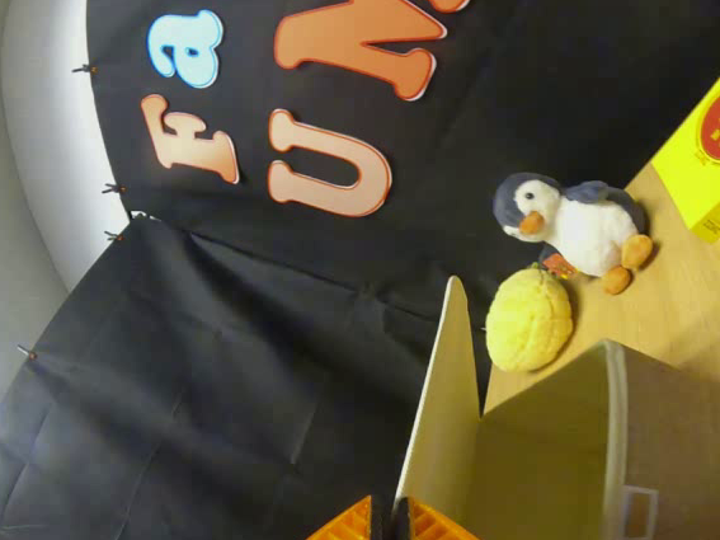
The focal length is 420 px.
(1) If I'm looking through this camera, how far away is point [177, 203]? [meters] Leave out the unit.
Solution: 1.260
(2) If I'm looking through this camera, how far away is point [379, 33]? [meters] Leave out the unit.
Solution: 0.615
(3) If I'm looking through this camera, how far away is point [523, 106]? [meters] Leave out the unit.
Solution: 0.630
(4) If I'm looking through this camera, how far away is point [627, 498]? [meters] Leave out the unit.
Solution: 0.144
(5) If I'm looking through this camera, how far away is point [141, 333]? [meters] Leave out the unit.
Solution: 1.060
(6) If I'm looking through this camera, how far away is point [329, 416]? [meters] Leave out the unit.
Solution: 1.004
